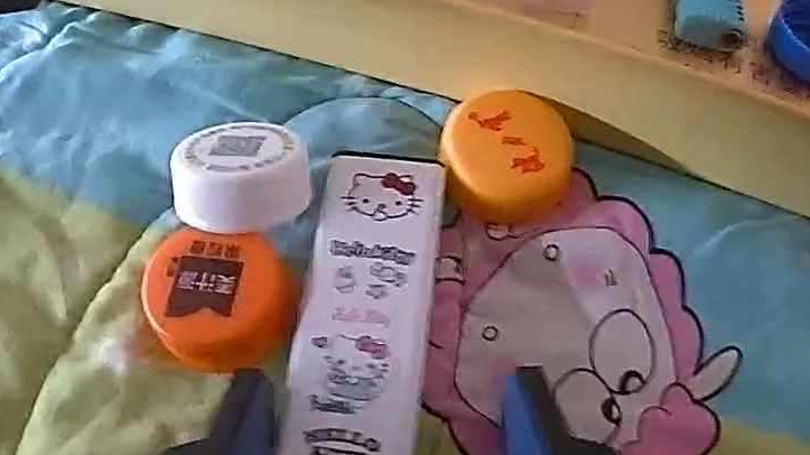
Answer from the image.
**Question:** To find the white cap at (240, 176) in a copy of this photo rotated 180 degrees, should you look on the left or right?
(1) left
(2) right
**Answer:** (2) right

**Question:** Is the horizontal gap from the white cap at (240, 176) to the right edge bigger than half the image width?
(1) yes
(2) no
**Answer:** (1) yes

